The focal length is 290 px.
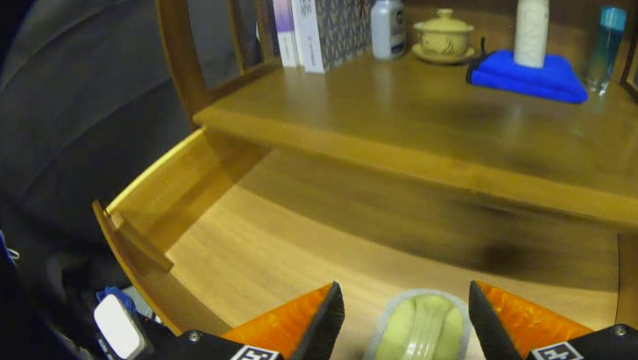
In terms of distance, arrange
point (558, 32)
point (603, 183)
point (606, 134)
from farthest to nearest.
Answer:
point (558, 32) > point (606, 134) > point (603, 183)

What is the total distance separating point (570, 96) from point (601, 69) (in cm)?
10.3

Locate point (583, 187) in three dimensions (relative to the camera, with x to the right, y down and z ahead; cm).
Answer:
(17.0, 0.9, 12.9)

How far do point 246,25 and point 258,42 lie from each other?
40 mm

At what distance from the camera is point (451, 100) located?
0.817 ft

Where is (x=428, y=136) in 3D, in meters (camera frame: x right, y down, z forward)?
(0.083, -0.039, 0.207)

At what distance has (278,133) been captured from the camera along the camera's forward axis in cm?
25.9

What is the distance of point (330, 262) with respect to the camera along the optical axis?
10.69 inches

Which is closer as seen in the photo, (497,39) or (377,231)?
(377,231)

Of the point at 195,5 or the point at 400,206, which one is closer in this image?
the point at 400,206

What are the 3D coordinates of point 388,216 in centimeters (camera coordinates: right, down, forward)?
(7.5, 4.6, 30.5)

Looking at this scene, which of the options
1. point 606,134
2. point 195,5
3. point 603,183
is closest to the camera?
point 603,183

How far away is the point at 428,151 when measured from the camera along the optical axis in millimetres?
192

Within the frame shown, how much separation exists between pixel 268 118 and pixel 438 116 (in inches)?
6.53

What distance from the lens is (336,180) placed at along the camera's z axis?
36.9cm

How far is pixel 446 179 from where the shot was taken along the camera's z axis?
169 mm

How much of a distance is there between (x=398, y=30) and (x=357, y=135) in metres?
0.238

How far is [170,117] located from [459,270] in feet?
3.109

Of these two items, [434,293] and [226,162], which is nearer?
[434,293]

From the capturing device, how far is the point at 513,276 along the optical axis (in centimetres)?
20.5

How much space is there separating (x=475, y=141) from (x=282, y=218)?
0.230 m

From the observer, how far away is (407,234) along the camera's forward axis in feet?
0.916

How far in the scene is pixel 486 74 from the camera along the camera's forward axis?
26.0cm
